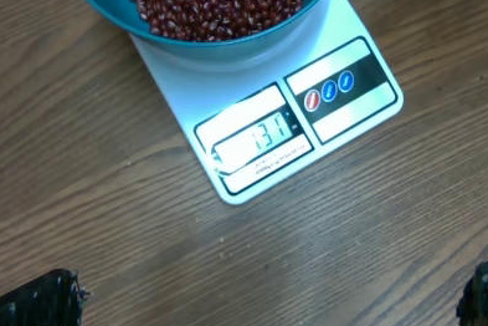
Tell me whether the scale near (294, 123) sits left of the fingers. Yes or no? no
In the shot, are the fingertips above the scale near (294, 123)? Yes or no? no
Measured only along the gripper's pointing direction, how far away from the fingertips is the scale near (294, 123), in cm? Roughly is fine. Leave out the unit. 20
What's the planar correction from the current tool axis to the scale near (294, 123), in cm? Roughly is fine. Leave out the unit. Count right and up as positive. (1, -4)
